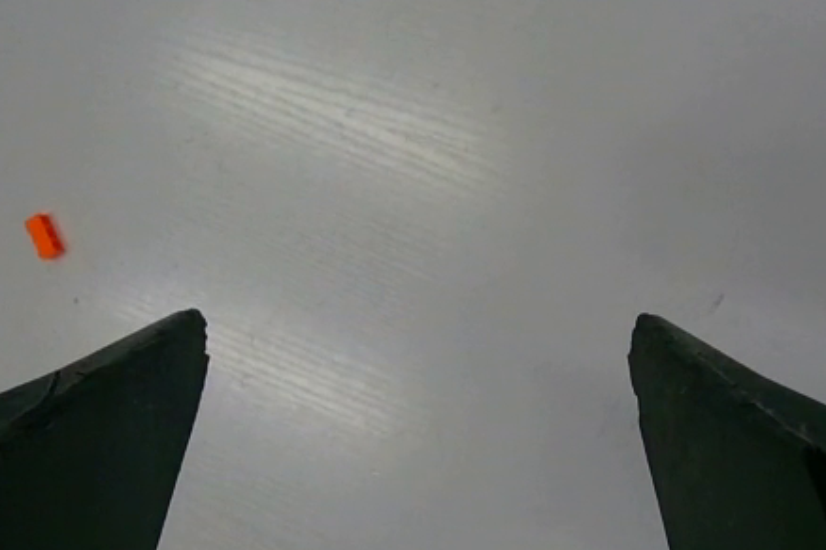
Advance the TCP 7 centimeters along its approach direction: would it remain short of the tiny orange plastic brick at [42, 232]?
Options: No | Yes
Yes

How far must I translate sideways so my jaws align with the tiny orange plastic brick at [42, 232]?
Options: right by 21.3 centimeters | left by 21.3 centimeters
left by 21.3 centimeters

